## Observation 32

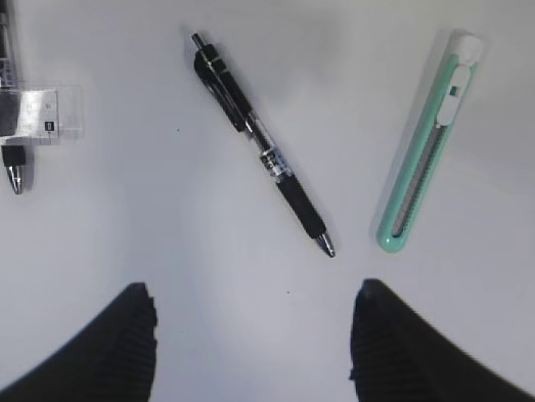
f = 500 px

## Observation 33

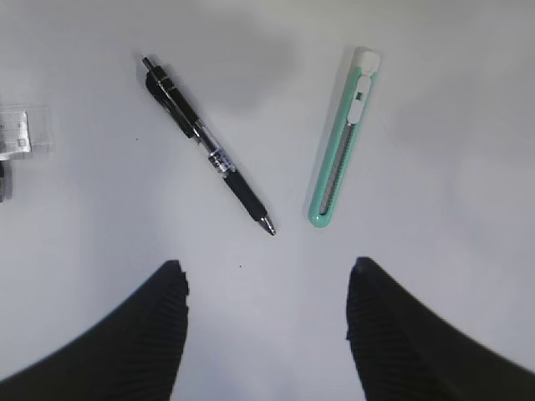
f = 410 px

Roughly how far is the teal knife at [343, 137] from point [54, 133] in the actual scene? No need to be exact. About 0.19m.
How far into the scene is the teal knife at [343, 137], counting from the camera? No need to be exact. Around 0.29m.
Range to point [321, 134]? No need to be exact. About 0.30m from the camera.
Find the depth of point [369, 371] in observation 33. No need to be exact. It's roughly 0.10m from the lens.
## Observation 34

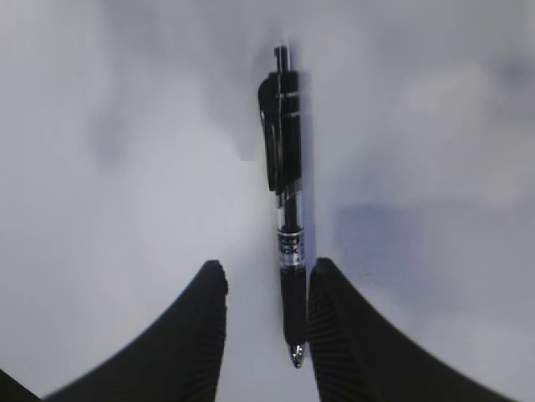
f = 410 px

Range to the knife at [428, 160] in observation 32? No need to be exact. The camera is 0.29m from the knife at [428, 160] in observation 32.
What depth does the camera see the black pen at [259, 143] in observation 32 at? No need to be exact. It's about 0.28m away.
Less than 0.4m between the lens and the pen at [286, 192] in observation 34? yes
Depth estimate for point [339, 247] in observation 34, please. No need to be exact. Around 0.18m.
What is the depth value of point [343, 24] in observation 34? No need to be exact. It's about 0.16m away.
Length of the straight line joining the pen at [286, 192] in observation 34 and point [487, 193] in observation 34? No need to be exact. The distance is about 0.08m.
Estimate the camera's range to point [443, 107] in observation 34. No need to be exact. About 0.16m from the camera.
